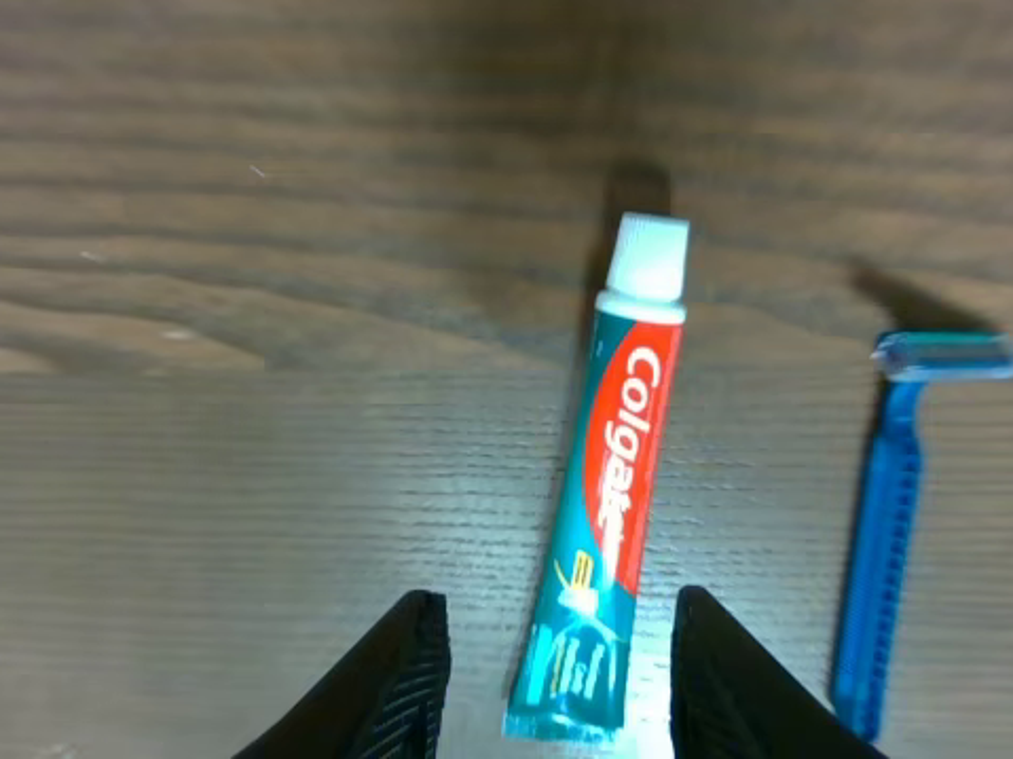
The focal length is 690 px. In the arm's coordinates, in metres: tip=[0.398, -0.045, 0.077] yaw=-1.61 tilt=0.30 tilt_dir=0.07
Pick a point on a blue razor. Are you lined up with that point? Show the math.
Blue razor: pixel (923, 358)
Spot straight below the gripper: (548, 452)
Offset right in the picture ~ 0.091 m
Offset up in the picture ~ 0.029 m
Picture right, in the arm's axes = (cos(yaw), sin(yaw)) = (cos(-1.61), sin(-1.61)) = (-0.039, -0.999)
Picture up, in the arm's axes = (-sin(yaw), cos(yaw)) = (0.999, -0.039)
Move = offset right * picture right + offset up * picture up = 0.091 * (-0.039, -0.999) + 0.029 * (0.999, -0.039) = (0.025, -0.092) m
New position = tip + move = (0.398, -0.045) + (0.025, -0.092) = (0.423, -0.137) m
Distance to move = sqrt(0.025**2 + (-0.092)**2) = 0.095 m
Lined up (within 0.02 m)? 0.095 >= 0.02, so no
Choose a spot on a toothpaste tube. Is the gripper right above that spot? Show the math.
Toothpaste tube: pixel (565, 707)
Spot straight below the gripper: (548, 452)
Offset right in the picture ~ 0.006 m
Offset up in the picture ~ -0.064 m
Picture right, in the arm's axes = (cos(yaw), sin(yaw)) = (cos(-1.61), sin(-1.61)) = (-0.039, -0.999)
Picture up, in the arm's axes = (-sin(yaw), cos(yaw)) = (0.999, -0.039)
Move = offset right * picture right + offset up * picture up = 0.006 * (-0.039, -0.999) + (-0.064) * (0.999, -0.039) = (-0.064, -0.003) m
New position = tip + move = (0.398, -0.045) + (-0.064, -0.003) = (0.334, -0.048) m
Distance to move = sqrt((-0.064)**2 + (-0.003)**2) = 0.064 m
Lined up (within 0.02 m)? 0.064 >= 0.02, so no
